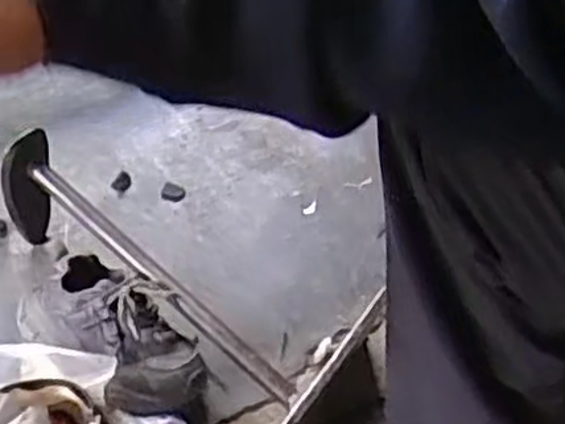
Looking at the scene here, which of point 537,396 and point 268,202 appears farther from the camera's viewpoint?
point 268,202

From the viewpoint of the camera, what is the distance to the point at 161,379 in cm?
77.8

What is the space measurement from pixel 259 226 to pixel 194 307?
17.3 cm

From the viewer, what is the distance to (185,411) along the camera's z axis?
80.2 centimetres

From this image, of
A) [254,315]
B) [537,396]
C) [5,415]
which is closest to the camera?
[537,396]

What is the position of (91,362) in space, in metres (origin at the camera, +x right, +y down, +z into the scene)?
(-0.165, 0.130, 0.759)

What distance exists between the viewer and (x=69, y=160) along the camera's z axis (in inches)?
39.19

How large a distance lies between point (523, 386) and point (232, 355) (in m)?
0.286

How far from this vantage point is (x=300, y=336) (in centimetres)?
86.3

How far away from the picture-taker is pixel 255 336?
854 millimetres

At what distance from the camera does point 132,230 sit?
0.942 m

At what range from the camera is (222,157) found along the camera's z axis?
998 millimetres

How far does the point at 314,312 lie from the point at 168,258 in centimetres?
16.9

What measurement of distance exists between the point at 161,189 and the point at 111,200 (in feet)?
0.183

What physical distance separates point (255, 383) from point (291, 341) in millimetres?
62

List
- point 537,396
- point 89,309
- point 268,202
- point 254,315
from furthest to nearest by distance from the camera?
1. point 268,202
2. point 254,315
3. point 89,309
4. point 537,396

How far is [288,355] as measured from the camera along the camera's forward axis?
0.852 m

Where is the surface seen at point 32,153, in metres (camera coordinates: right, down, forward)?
(-0.244, -0.057, 0.860)

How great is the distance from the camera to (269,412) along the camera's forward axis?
0.814 meters

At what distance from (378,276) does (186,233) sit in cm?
21.4

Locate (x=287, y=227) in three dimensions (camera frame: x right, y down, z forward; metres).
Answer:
(0.005, 0.017, 0.945)

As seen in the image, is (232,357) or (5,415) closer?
(5,415)

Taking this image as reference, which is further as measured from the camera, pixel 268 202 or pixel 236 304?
pixel 268 202
